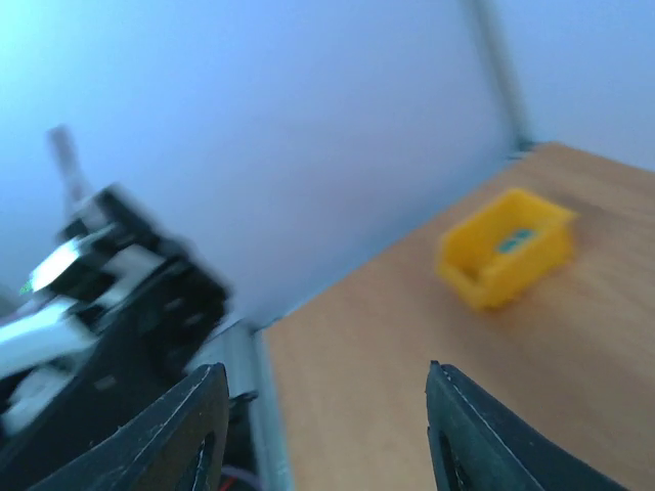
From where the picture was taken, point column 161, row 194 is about 73.1cm away.
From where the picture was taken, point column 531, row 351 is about 50.9cm away.
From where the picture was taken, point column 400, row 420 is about 53.5cm away.
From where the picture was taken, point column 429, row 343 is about 60.1cm away.
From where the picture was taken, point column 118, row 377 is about 25.0cm away.
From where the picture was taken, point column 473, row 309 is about 60.2cm away.
